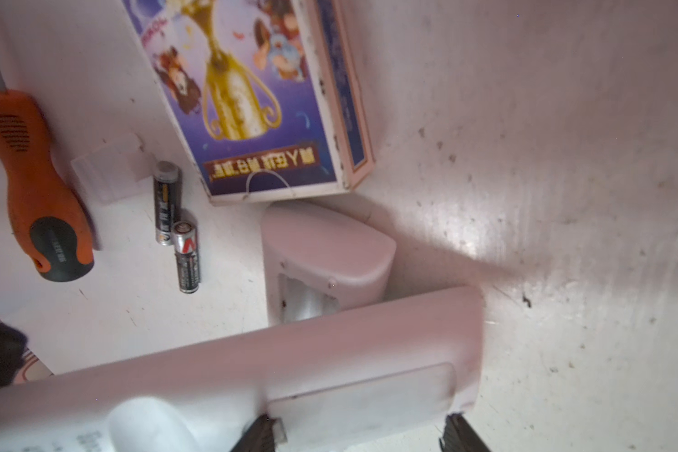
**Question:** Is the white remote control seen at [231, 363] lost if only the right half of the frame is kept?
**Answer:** Yes.

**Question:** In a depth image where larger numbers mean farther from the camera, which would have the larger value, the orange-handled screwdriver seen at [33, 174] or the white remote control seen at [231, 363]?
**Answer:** The orange-handled screwdriver.

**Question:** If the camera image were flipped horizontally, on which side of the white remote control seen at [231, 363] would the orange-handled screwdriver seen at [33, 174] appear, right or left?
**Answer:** Right.

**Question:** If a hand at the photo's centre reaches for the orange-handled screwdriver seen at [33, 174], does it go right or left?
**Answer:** Left.

